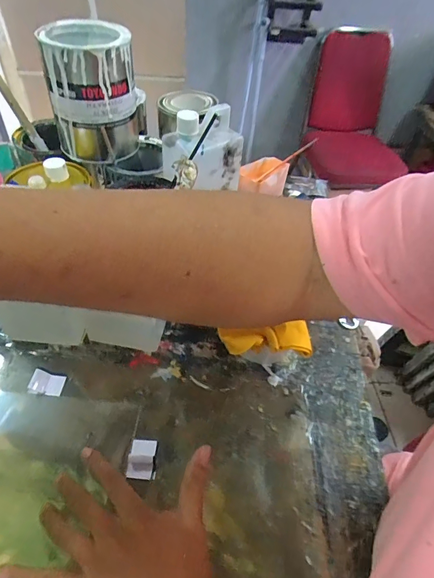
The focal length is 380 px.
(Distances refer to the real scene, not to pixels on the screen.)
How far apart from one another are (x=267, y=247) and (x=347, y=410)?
0.331 meters

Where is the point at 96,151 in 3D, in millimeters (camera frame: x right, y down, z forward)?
(-166, -189, 517)

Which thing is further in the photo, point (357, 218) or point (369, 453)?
point (369, 453)

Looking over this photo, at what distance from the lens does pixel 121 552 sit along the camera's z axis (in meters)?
0.316

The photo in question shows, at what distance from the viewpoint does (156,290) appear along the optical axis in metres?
0.192

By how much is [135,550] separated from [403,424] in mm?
1228

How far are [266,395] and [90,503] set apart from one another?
0.745 ft

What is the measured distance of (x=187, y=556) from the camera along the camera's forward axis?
1.064 ft

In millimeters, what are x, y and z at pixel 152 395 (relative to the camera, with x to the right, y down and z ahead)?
(-79, 131, 462)

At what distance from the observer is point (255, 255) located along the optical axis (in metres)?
0.211

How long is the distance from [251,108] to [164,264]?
73.92 inches

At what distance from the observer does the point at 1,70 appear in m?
1.790

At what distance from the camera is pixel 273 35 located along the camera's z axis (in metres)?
1.469

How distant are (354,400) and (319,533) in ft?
0.529

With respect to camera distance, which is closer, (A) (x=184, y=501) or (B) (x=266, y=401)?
(A) (x=184, y=501)

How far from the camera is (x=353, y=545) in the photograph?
369mm

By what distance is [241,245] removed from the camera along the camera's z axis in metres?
0.205

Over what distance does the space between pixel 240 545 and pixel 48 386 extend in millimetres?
313

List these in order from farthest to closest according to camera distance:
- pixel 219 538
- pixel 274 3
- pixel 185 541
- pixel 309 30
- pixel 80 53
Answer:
1. pixel 309 30
2. pixel 274 3
3. pixel 219 538
4. pixel 80 53
5. pixel 185 541

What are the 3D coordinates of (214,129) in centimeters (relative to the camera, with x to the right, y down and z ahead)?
(-0.4, -20.7, 48.9)

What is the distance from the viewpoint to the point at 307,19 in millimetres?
1458

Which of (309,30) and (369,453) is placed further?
(309,30)

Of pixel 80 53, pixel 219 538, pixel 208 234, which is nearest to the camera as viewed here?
pixel 208 234
